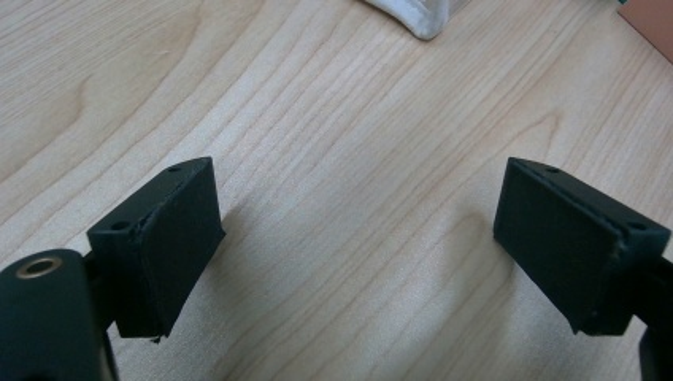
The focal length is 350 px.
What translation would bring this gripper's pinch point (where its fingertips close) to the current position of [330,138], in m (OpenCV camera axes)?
(-0.007, -0.012, 0.005)

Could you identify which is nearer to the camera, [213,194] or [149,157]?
[213,194]

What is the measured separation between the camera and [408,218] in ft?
0.34

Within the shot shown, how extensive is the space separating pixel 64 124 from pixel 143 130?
0.03 m

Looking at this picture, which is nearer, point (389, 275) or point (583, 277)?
point (583, 277)

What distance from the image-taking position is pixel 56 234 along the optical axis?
0.324 ft

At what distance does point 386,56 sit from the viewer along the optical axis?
0.418 ft

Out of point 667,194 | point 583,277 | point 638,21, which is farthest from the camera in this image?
point 638,21

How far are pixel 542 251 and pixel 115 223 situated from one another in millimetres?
83

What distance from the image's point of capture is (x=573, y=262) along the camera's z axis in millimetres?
63

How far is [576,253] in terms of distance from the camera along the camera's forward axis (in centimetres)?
6.2

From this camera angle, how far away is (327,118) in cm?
11.6

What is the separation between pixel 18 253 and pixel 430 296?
11.6 centimetres

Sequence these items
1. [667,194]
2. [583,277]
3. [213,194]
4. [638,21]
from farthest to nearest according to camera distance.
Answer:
[638,21], [667,194], [213,194], [583,277]

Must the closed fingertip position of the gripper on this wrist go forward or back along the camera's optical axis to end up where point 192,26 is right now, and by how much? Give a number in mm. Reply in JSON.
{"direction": "forward", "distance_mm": 24}

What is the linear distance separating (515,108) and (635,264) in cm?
7.8

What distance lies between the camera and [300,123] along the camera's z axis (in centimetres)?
11.5

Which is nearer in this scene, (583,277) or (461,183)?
(583,277)

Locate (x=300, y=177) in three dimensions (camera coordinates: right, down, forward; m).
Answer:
(-0.011, -0.004, 0.107)

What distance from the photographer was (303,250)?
3.87 inches

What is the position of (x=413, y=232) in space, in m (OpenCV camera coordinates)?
(0.022, 0.012, 0.101)

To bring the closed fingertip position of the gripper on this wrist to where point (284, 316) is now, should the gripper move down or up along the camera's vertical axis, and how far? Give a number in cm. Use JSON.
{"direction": "down", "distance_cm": 3.8}

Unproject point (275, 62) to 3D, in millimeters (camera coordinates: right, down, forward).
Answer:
(-22, -47, 125)

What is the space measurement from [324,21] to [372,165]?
0.213ft

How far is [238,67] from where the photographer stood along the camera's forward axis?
0.407 feet

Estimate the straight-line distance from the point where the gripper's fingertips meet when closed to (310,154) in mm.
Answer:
15

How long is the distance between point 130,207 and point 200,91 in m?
0.07
